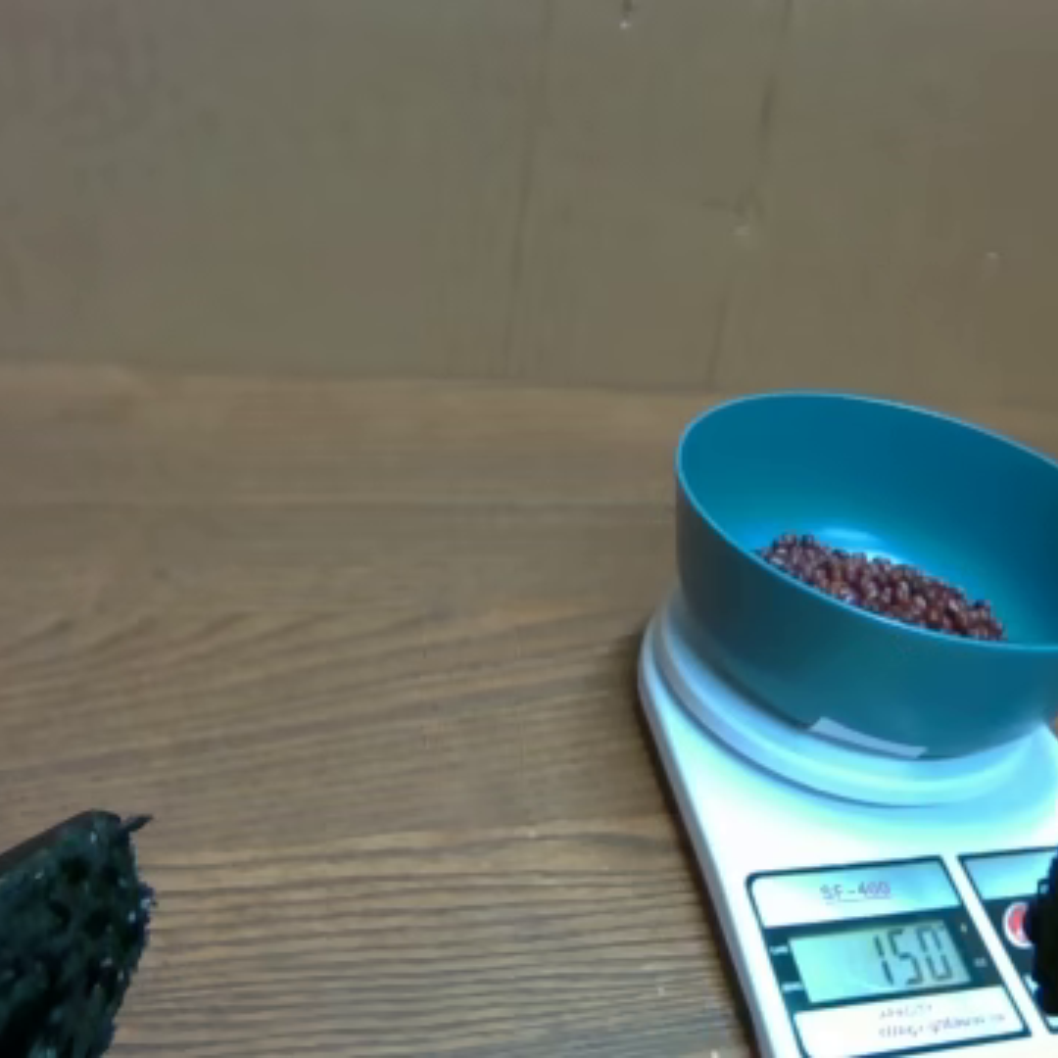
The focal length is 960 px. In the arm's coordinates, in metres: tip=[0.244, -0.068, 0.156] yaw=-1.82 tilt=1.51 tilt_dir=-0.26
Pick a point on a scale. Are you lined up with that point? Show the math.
Scale: pixel (874, 853)
Spot straight below the gripper: below the picture
Gap right in the picture ≈ 0.106 m
Gap up in the picture ≈ 0.142 m
Picture right, in the arm's axes = (cos(yaw), sin(yaw)) = (cos(-1.82), sin(-1.82)) = (-0.247, -0.969)
Picture up, in the arm's axes = (-sin(yaw), cos(yaw)) = (0.969, -0.247)
Move = gap right × picture right + gap up × picture up = 0.106 × (-0.247, -0.969) + 0.142 × (0.969, -0.247) = (0.111, -0.138) m
New position = tip + move = (0.244, -0.068) + (0.111, -0.138) = (0.355, -0.206) m
Distance to move = √(0.111² + (-0.138)²) = 0.177 m
Lined up (within 0.02 m)? 0.177 ≥ 0.02, so no
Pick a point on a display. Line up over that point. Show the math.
Display: pixel (880, 959)
Spot straight below the gripper: below the picture
Gap right in the picture ≈ 0.102 m
Gap up in the picture ≈ 0.107 m
Picture right, in the arm's axes = (cos(yaw), sin(yaw)) = (cos(-1.82), sin(-1.82)) = (-0.247, -0.969)
Picture up, in the arm's axes = (-sin(yaw), cos(yaw)) = (0.969, -0.247)
Move = gap right × picture right + gap up × picture up = 0.102 × (-0.247, -0.969) + 0.107 × (0.969, -0.247) = (0.078, -0.125) m
New position = tip + move = (0.244, -0.068) + (0.078, -0.125) = (0.322, -0.193) m
Distance to move = √(0.078² + (-0.125)²) = 0.147 m
Lined up to begin with (within 0.02 m)? 0.147 ≥ 0.02, so no
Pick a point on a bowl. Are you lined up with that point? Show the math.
Bowl: pixel (865, 471)
Spot straight below the gripper: below the picture
Gap right in the picture ≈ 0.122 m
Gap up in the picture ≈ 0.302 m
Picture right, in the arm's axes = (cos(yaw), sin(yaw)) = (cos(-1.82), sin(-1.82)) = (-0.247, -0.969)
Picture up, in the arm's axes = (-sin(yaw), cos(yaw)) = (0.969, -0.247)
Move = gap right × picture right + gap up × picture up = 0.122 × (-0.247, -0.969) + 0.302 × (0.969, -0.247) = (0.263, -0.193) m
New position = tip + move = (0.244, -0.068) + (0.263, -0.193) = (0.507, -0.261) m
Distance to move = √(0.263² + (-0.193)²) = 0.326 m
Lined up (within 0.02 m)? 0.326 ≥ 0.02, so no
